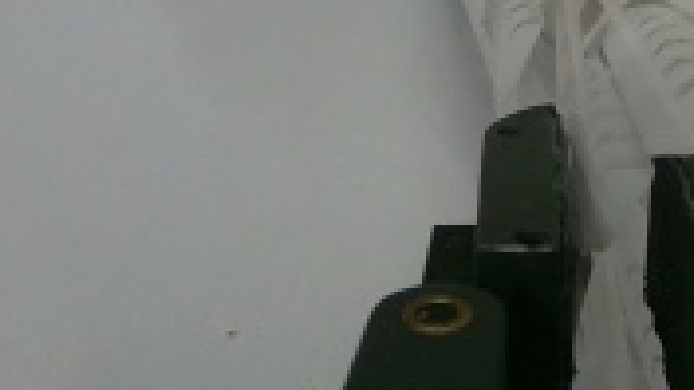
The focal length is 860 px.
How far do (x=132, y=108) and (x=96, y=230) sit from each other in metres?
0.027

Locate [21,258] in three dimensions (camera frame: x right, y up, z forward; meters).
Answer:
(-0.053, -0.010, 0.160)

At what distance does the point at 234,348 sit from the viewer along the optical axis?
13.9 centimetres

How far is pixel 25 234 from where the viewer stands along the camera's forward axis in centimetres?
16.3

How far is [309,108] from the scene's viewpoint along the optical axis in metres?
0.161

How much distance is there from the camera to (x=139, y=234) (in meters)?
0.156

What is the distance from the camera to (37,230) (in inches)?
6.39

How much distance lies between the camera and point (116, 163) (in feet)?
0.546

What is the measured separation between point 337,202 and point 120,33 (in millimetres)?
67

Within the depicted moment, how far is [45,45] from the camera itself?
0.189m

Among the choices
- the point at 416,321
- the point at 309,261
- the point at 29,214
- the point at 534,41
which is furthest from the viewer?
the point at 29,214

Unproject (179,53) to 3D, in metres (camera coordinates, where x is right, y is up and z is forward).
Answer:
(-0.032, 0.028, 0.178)

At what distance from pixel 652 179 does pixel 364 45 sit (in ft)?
0.295

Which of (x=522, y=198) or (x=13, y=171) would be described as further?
(x=13, y=171)

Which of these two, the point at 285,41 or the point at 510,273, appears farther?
the point at 285,41

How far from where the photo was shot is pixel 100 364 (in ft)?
0.472

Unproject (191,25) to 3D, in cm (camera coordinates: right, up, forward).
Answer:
(-3.0, 3.5, 18.2)

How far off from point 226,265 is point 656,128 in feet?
0.269

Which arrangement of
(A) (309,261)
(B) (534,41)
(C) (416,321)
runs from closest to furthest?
(C) (416,321) < (B) (534,41) < (A) (309,261)

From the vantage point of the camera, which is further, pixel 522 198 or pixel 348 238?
pixel 348 238

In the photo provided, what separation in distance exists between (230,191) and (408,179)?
1.22 inches

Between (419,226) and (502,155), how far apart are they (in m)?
0.056

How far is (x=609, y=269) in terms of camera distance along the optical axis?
0.294 feet
